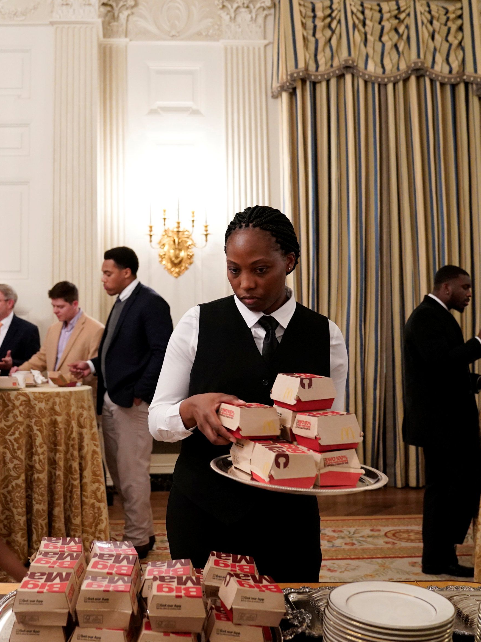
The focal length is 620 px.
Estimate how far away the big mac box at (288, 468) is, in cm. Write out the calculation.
Edges: (250, 461), (317, 469)
Real span ≈ 11.1 cm
Span in the image = sqrt((317 - 250)^2 + (469 - 461)^2) = 67 px
Distance = focal length * real span / span in the image = 620 * 11.1 / 67 = 102.7 cm
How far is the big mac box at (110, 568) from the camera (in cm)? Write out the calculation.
Edges: (87, 566), (141, 580)
Real span ≈ 8.9 cm
Span in the image = sqrt((141 - 87)^2 + (580 - 566)^2) = 56 px
Distance = focal length * real span / span in the image = 620 * 8.9 / 56 = 98.5 cm
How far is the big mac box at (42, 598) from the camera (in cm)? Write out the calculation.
Edges: (15, 598), (77, 597)
Real span ≈ 8.8 cm
Span in the image = sqrt((77 - 15)^2 + (598 - 597)^2) = 62 px
Distance = focal length * real span / span in the image = 620 * 8.8 / 62 = 88.0 cm
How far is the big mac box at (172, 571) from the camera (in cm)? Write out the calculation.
Edges: (141, 591), (194, 568)
Real span ≈ 9.2 cm
Span in the image = sqrt((194 - 141)^2 + (591 - 568)^2) = 58 px
Distance = focal length * real span / span in the image = 620 * 9.2 / 58 = 98.3 cm
